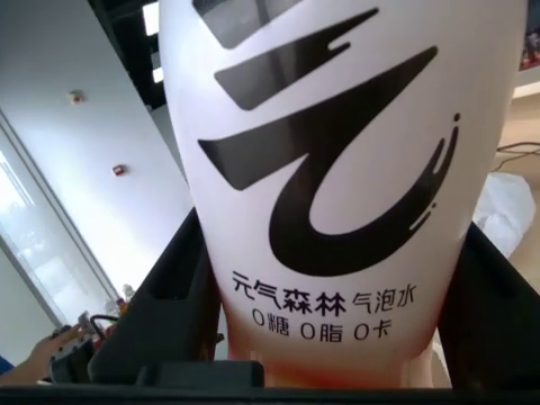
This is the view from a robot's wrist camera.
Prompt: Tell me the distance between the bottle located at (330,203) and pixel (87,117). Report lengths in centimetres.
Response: 337.3

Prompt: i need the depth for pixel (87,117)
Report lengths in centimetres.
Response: 302.1

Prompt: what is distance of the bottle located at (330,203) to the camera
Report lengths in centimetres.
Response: 6.2

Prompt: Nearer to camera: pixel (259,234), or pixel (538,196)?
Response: pixel (259,234)

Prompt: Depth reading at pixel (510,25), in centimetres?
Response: 5.2

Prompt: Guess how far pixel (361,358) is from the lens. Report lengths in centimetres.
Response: 7.9

